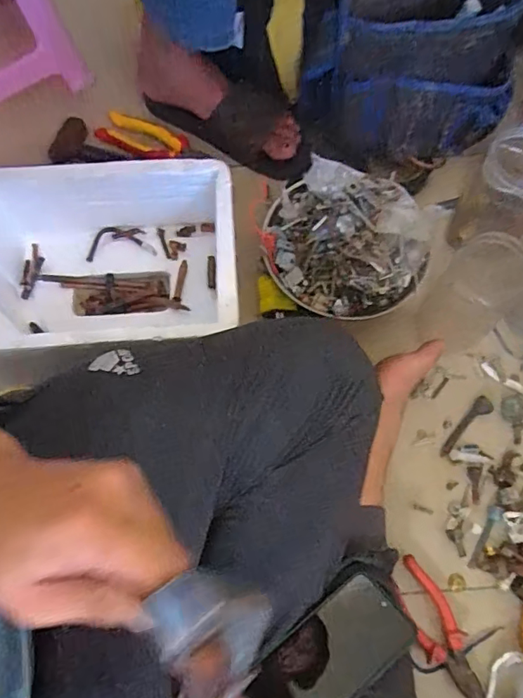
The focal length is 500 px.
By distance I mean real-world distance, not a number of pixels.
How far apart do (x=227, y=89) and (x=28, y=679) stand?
727 millimetres

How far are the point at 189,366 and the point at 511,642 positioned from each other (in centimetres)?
45.1

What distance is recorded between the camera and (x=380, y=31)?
24.20 inches

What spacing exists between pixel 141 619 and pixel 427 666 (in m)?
0.428

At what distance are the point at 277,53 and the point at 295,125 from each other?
0.093 meters

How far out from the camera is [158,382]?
0.446 meters

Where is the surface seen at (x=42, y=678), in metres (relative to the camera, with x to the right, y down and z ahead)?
(-0.168, 0.251, 0.378)

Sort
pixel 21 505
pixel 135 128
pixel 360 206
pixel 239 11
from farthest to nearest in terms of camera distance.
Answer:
pixel 135 128 → pixel 239 11 → pixel 360 206 → pixel 21 505

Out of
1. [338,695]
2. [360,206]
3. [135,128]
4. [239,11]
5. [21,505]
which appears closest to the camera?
[21,505]

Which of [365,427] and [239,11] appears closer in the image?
[365,427]

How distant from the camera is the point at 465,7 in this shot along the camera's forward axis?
61.2 cm

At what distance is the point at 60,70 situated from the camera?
2.609 feet

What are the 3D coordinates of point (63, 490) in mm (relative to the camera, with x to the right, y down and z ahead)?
(-92, 66, 235)

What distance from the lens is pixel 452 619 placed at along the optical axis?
1.691ft

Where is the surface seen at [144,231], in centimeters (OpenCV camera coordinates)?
(-15.8, -15.9, 69.7)

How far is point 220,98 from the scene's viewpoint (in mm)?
745

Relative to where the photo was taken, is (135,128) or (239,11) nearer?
(239,11)

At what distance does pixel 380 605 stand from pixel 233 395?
0.777 feet

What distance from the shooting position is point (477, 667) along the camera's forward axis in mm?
517

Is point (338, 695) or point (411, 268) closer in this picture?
point (338, 695)

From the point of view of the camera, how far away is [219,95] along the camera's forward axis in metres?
0.740

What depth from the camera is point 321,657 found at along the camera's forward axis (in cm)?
43.1

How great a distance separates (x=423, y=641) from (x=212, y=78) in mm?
753
